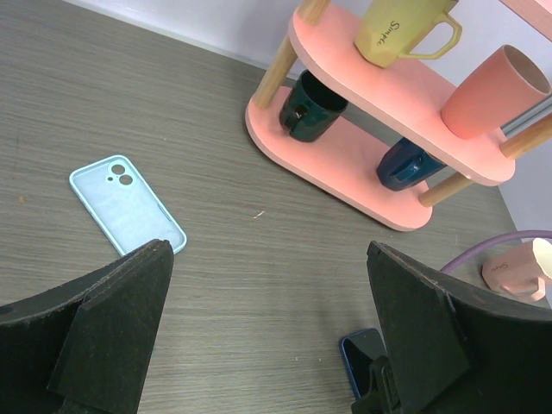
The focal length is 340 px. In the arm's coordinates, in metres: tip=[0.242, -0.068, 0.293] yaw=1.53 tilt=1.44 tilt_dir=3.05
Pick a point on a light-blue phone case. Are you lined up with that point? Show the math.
Light-blue phone case: pixel (127, 204)
Where the gripper would land if lowered vertically: (164, 349)
Gap right in the picture ≈ -0.073 m
Gap up in the picture ≈ 0.161 m
Picture right, in the arm's axes = (cos(yaw), sin(yaw)) = (cos(1.53), sin(1.53)) = (0.041, 0.999)
Picture up, in the arm's axes = (-sin(yaw), cos(yaw)) = (-0.999, 0.041)
Move = gap right × picture right + gap up × picture up = -0.073 × (0.041, 0.999) + 0.161 × (-0.999, 0.041) = (-0.164, -0.066) m
Goal = tip + move = (0.242, -0.068) + (-0.164, -0.066) = (0.078, -0.134) m
Length of the move = √((-0.164)² + (-0.066)²) = 0.177 m
Lined up (within 0.02 m)? 0.177 ≥ 0.02, so no
